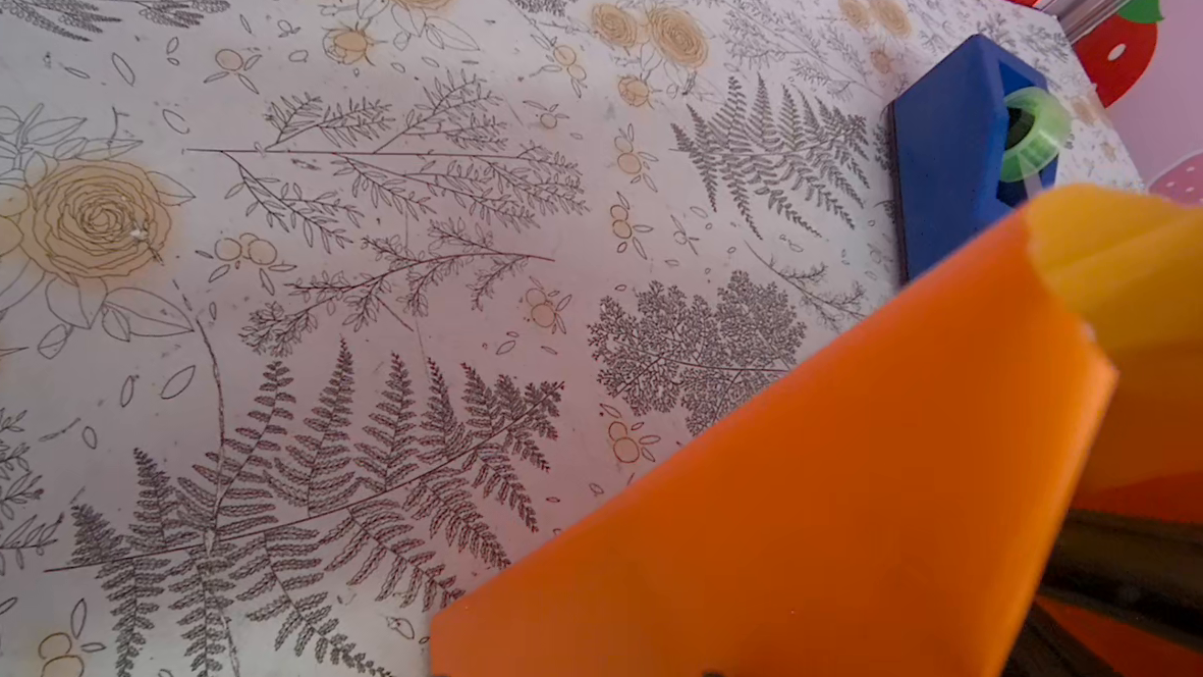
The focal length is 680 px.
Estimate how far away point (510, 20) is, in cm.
33.3
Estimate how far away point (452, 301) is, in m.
0.263
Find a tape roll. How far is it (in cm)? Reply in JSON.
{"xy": [1039, 120], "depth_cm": 36.5}
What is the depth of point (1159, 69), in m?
0.628
